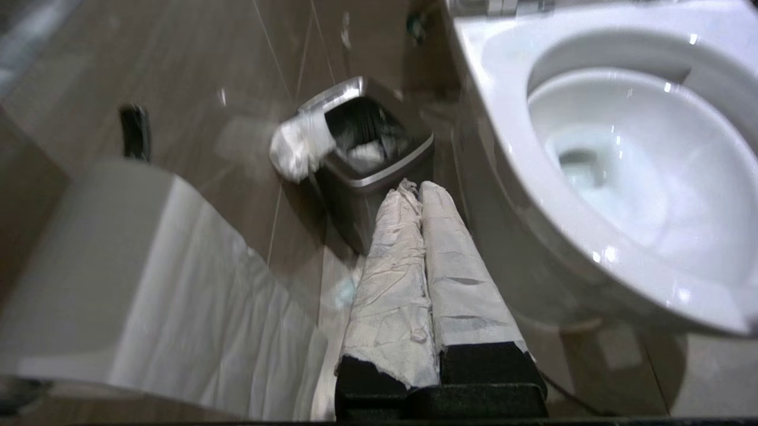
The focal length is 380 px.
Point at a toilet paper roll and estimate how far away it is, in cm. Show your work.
Location: (148, 309)
Endpoints: (151, 393), (188, 184)
Size in the image = sqrt((188 - 151)^2 + (393 - 184)^2) = 212 px
Real size: about 10.4 cm
Distance from the camera = focal length * real size / size in the image = 380 * 10.4 / 212 = 18.6 cm
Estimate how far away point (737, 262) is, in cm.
41.5
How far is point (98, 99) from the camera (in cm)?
26.0
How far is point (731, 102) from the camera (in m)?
0.50
